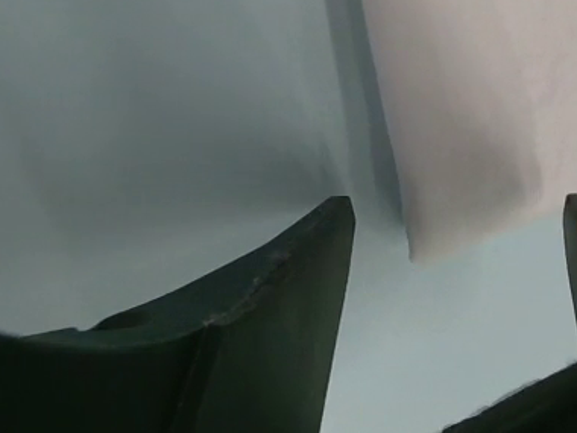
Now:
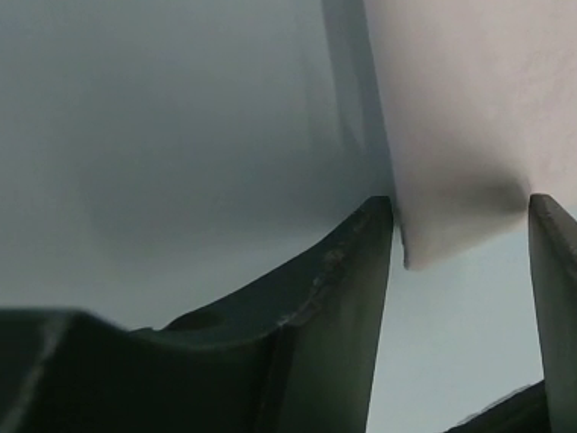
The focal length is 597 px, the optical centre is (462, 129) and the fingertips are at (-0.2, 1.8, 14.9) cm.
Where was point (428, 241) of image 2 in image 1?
[433, 235]
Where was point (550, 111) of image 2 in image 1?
[549, 114]
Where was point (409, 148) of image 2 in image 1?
[412, 143]
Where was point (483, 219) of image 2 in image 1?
[491, 215]
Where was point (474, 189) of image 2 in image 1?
[478, 186]
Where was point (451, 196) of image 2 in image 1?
[458, 191]
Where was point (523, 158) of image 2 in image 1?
[520, 155]
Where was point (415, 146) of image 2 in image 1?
[420, 147]
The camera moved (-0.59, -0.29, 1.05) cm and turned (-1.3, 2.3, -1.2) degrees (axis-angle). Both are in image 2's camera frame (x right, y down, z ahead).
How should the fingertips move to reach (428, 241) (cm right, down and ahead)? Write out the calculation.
In image 1: (433, 235)
Lens distortion: small
Corrected for the turn = (433, 235) rotated by (1.3, -2.3, 1.2) degrees = (407, 220)
Shift in x = 407 - 428 = -21 px
Pixels from centre = 407 - 462 = -55 px
Depth = (focal length × move right - pixels from centre × move ahead) / shift = (597 × (-0.59) - (-55) × 1.05) / (-21) = (-352.23 - (-57.75)) / (-21) = -294.48 / (-21) = 14.0 cm
Right of the camera = (x - centre x) × depth / focal length = (428 - 462) × 14.0 / 597 = -0.8 cm
Down from the camera = (y - centre y) × depth / focal length = (241 - 129) × 14.0 / 597 = 2.6 cm
From the fingertips = (right, down, depth) - fingertips = (-0.8, 2.6, 14.0) - (-0.2, 1.8, 14.9) = (-0.6, 0.8, -0.9) cm
Between the fingers? yes
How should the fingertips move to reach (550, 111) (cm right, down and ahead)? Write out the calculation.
In image 1: (549, 114)
Lens distortion: small
Corrected for the turn = (549, 114) rotated by (1.3, -2.3, 1.2) degrees = (525, 102)
Shift in x = 525 - 550 = -25 px
Pixels from centre = 525 - 462 = 63 px
Depth = (focal length × move right - pixels from centre × move ahead) / shift = (597 × (-0.59) - 63 × 1.05) / (-25) = (-352.23 - 66.15) / (-25) = -418.38 / (-25) = 16.7 cm
Right of the camera = (x - centre x) × depth / focal length = (550 - 462) × 16.7 / 597 = 2.5 cm
Down from the camera = (y - centre y) × depth / focal length = (111 - 129) × 16.7 / 597 = -0.5 cm
From the fingertips = (right, down, depth) - fingertips = (2.5, -0.5, 16.7) - (-0.2, 1.8, 14.9) = (2.7, -2.3, 1.8) cm
Between the fingers? no
